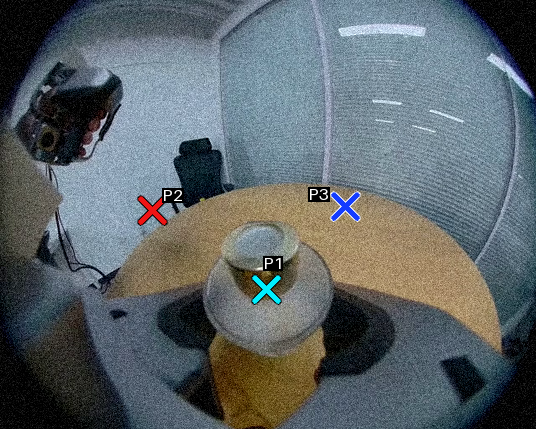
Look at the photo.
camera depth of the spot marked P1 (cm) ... 6
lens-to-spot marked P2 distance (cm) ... 111
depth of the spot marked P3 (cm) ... 41
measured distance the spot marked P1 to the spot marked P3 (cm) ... 45
